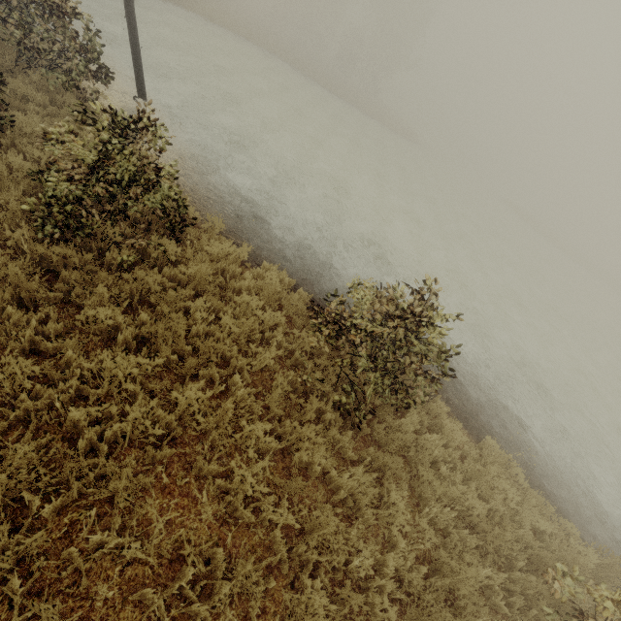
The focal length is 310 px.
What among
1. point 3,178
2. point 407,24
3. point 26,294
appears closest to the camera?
point 26,294

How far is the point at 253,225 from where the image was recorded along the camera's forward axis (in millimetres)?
8742

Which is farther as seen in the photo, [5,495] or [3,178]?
[3,178]

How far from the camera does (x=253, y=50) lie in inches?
1145

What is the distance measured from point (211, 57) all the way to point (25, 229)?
839 inches

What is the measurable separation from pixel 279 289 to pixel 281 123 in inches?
594

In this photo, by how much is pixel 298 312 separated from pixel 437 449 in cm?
389

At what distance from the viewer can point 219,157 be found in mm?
10656

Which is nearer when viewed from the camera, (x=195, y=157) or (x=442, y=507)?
(x=442, y=507)

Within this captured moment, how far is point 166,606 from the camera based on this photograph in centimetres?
311

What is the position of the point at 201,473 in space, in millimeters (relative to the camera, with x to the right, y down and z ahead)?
(-1383, 2059, 3934)

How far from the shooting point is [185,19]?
23250 mm

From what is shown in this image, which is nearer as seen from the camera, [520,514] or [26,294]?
[26,294]

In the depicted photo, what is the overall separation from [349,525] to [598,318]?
3393cm

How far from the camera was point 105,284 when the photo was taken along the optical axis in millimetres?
4695

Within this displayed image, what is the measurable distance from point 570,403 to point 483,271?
919cm

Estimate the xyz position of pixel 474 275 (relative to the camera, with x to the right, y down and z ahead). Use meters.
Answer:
(9.12, -1.96, 17.22)

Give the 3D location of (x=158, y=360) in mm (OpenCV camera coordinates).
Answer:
(-2058, 677, 4207)

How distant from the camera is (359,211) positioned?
14.5m

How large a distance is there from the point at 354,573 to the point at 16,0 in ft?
39.8

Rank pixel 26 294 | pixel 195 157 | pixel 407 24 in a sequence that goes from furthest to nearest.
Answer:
1. pixel 407 24
2. pixel 195 157
3. pixel 26 294

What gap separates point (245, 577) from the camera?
3564 mm
